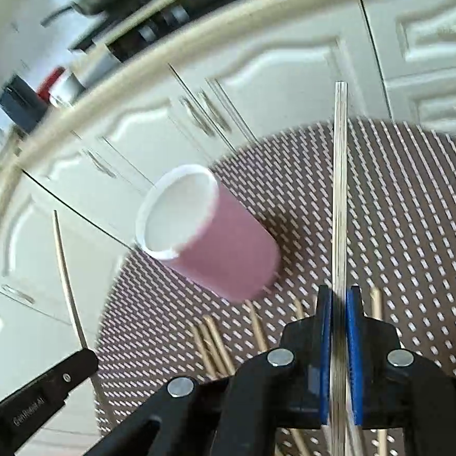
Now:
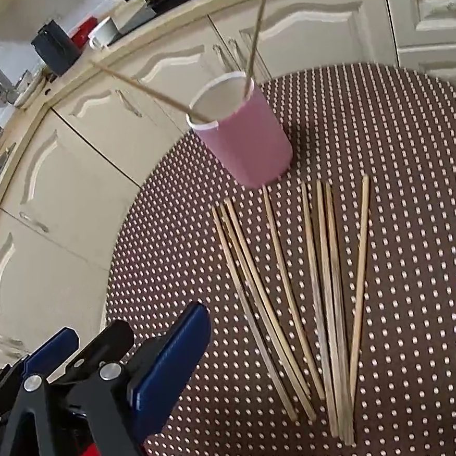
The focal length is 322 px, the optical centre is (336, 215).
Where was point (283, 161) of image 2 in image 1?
[269, 269]
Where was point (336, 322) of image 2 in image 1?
out of view
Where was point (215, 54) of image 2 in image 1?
[183, 107]
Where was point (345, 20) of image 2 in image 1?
[323, 58]
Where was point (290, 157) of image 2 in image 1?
[277, 262]
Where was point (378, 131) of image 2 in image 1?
[383, 219]
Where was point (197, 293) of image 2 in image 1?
hidden
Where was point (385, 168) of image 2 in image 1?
[399, 274]
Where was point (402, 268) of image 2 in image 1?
hidden
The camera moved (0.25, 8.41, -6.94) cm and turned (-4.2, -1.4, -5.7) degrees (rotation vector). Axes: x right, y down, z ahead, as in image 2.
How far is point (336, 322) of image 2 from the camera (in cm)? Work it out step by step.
In image 1: out of view, so can't triangulate
Estimated depth ≈ 26.6 cm
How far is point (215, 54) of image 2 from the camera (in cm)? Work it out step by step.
In image 1: (183, 107)
Lens distortion: too large to triangulate
Estimated depth ≈ 70.5 cm
